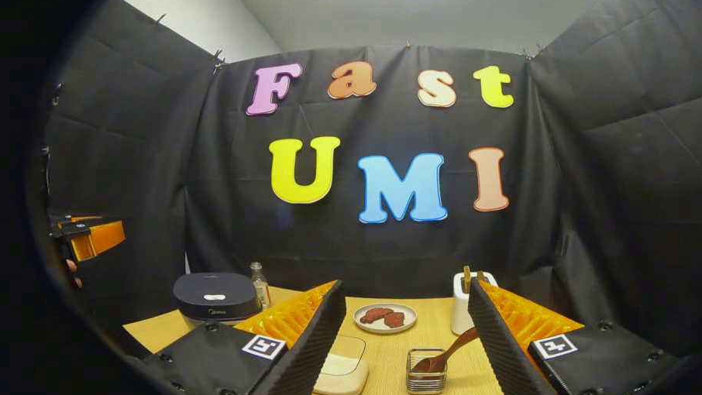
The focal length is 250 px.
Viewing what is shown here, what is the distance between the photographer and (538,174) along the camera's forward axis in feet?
2.789

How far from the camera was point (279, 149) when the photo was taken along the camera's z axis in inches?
43.47

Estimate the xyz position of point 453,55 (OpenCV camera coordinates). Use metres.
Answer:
(0.508, -0.869, 1.039)

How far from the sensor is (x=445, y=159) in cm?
98.3

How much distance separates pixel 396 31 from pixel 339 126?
2130 mm

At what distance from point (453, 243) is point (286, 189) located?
76.5 cm

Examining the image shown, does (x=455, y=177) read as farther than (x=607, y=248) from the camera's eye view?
Yes

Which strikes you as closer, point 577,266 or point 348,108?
point 577,266

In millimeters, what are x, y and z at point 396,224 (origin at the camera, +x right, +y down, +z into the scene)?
(183, 126, 999)

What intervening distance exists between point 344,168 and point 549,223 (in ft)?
3.084

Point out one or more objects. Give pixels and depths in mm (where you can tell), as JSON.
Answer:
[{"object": "cooker", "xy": [215, 295], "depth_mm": 455}, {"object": "small wire basket", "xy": [427, 380]}, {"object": "small bottle", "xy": [259, 283], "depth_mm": 794}, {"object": "shallow white dish", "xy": [340, 371]}, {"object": "chopstick holder", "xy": [462, 307], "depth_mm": 532}, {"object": "plate", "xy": [384, 317], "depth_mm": 709}]

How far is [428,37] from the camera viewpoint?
2.175m

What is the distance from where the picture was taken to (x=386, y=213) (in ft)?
3.318

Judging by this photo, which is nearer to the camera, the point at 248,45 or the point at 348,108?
the point at 348,108

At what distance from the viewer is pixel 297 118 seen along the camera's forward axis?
1125 mm

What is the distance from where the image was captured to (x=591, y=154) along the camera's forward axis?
0.567m

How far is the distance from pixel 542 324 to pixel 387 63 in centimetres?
132.6

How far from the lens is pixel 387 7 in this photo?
5.850 feet
